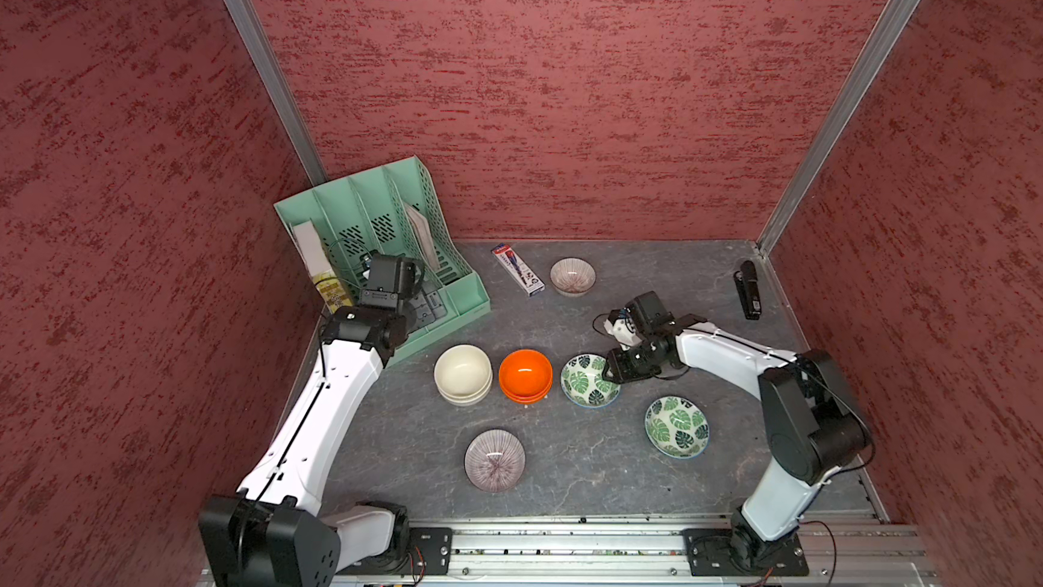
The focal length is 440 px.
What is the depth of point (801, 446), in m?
0.479
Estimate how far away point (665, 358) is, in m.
0.723
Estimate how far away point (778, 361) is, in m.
0.532
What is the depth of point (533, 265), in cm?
117.9
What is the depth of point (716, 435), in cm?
89.3
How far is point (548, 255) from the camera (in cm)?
120.4
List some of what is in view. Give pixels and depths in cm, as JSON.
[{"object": "cream bowl", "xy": [464, 372], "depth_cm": 92.7}, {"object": "orange bowl", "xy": [525, 376], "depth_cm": 92.8}, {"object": "black stapler", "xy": [746, 278], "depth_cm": 113.6}, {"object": "striped bowl front", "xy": [494, 460], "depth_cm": 84.3}]
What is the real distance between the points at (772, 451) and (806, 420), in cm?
6.9
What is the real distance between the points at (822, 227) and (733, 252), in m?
0.229
